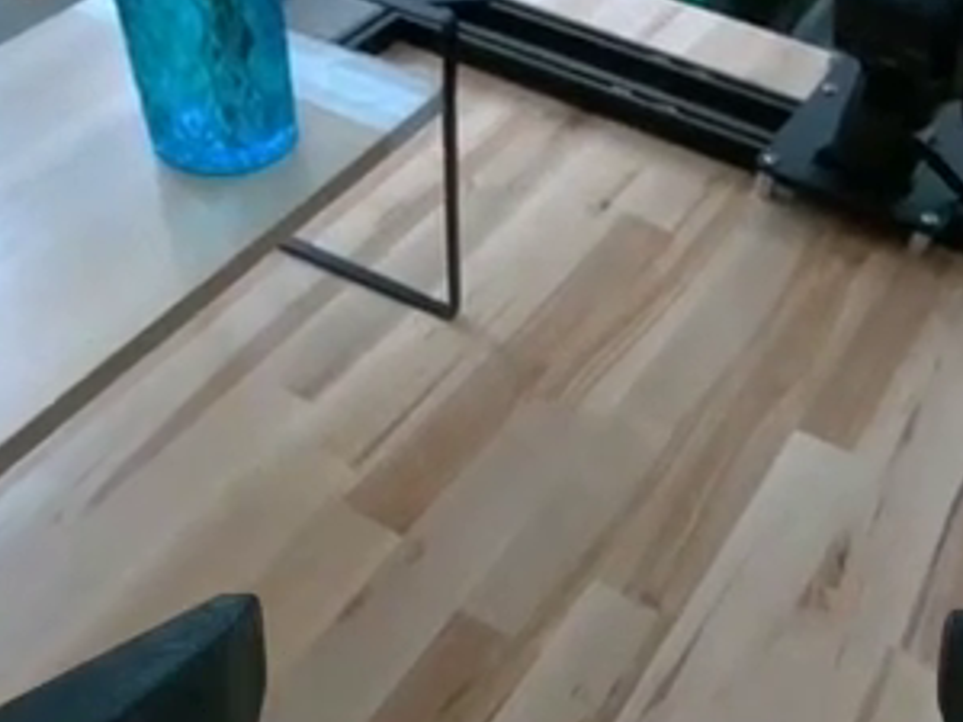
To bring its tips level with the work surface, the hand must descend 318 mm.
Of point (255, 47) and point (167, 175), point (167, 175) is lower.
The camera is 414 mm above the work surface.
